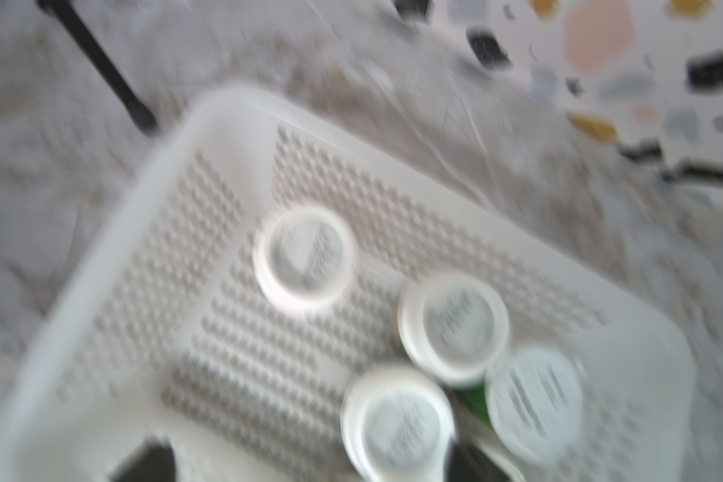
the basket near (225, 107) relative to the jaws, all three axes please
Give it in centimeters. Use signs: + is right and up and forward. [-5.6, 8.2, 16.2]
